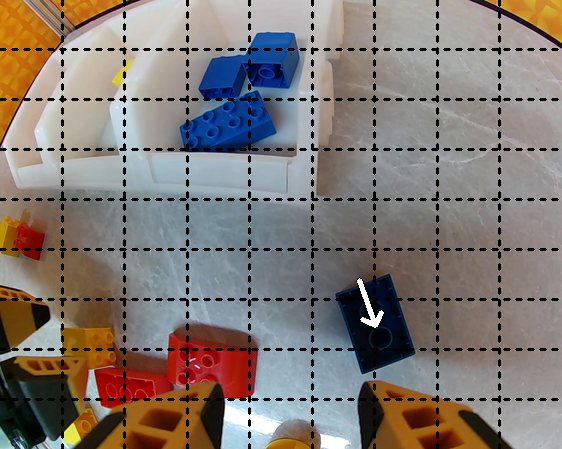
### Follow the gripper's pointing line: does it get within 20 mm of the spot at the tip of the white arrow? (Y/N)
N

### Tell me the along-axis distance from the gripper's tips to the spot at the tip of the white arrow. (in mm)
For the fingertips to be even with the spot at the tip of the white arrow, the arm must advance 55 mm.

